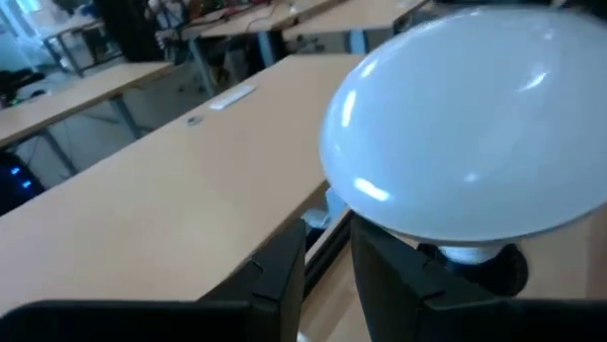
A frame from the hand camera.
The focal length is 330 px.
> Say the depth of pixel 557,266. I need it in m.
0.379
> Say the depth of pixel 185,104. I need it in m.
3.532
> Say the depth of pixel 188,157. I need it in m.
0.891
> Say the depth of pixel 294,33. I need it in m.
2.134
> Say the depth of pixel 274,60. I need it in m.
2.492
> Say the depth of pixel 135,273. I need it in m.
0.554
